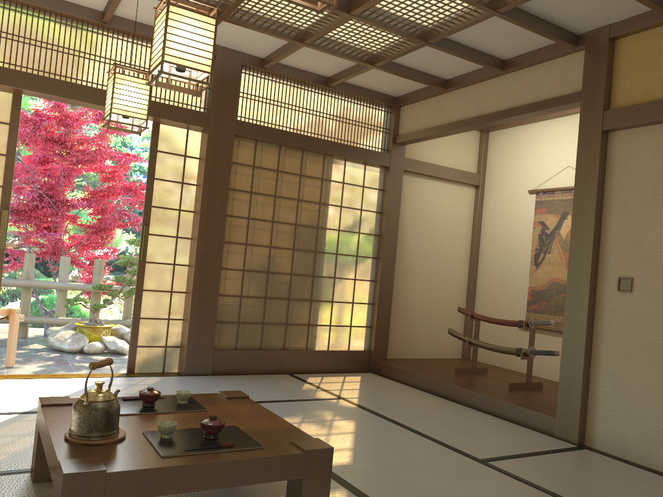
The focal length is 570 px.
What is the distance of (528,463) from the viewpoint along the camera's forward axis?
11.4 feet

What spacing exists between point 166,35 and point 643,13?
327 centimetres

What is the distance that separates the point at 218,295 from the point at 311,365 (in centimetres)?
126

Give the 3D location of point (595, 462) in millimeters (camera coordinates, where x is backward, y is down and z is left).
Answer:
(-3626, 1351, -1670)

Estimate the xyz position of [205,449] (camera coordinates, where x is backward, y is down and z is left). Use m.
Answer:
(-2.16, 0.76, 0.47)

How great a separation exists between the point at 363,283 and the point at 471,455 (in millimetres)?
2844

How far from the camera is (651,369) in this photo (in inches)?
146

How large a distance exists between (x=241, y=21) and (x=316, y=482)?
3532 mm

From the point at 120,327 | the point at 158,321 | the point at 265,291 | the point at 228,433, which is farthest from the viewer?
the point at 120,327

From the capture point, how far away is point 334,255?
5988 mm

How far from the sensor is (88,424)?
2.12m

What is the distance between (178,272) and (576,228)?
3384 millimetres

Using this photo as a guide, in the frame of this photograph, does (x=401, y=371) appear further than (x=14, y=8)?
Yes

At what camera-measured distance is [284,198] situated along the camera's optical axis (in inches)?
223

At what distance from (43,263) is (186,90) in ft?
29.5

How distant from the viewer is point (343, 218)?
238 inches

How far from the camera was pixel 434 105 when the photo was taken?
5.80 m

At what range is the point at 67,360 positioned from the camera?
5.84 meters

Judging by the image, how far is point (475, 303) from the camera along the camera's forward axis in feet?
22.6

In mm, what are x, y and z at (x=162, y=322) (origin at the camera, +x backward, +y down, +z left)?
(-5194, 671, 1532)

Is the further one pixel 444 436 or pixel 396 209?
pixel 396 209

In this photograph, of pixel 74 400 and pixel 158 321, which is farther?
pixel 158 321

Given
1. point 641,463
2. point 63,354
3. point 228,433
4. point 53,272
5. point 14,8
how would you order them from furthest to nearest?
point 53,272 > point 63,354 > point 14,8 > point 641,463 > point 228,433
